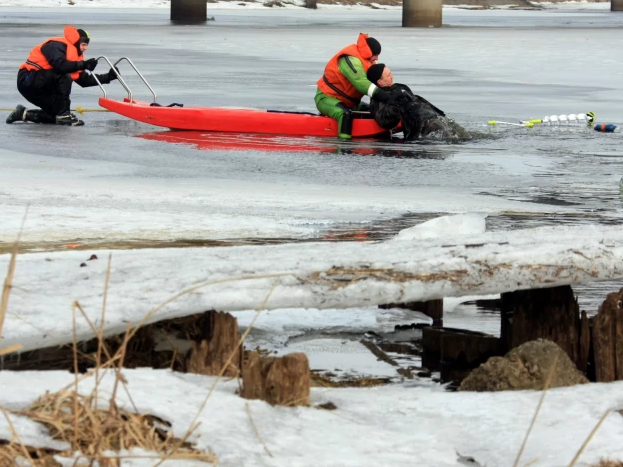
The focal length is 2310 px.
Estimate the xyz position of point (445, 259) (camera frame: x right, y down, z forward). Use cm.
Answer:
(44, 9, 762)

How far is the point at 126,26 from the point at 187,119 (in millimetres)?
49264

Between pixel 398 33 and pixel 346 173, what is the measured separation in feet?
169

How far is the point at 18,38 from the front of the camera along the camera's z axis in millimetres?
57382

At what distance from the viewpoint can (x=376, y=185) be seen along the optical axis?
17890 mm

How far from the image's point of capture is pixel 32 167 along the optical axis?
62.2 feet

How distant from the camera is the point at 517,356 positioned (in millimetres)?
7476

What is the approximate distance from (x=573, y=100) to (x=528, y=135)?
6465mm

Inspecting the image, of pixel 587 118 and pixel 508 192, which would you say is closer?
pixel 508 192

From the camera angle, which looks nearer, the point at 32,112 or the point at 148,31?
the point at 32,112

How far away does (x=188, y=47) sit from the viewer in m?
53.8

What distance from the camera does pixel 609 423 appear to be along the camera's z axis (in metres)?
6.64

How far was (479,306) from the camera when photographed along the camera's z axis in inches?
395

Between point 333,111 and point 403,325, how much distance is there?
50.4ft

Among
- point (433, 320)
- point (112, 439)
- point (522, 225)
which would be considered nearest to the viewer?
point (112, 439)

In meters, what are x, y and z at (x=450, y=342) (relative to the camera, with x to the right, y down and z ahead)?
(0.51, 0.40, 8.43)

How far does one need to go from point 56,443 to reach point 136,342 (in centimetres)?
201

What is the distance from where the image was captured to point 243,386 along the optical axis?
265 inches

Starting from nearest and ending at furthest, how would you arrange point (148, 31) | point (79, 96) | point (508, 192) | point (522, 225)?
1. point (522, 225)
2. point (508, 192)
3. point (79, 96)
4. point (148, 31)

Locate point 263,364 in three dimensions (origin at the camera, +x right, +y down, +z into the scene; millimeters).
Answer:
(-139, 378, 6684)

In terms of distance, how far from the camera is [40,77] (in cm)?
2599

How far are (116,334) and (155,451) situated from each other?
140 centimetres

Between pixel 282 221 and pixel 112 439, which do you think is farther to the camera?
pixel 282 221
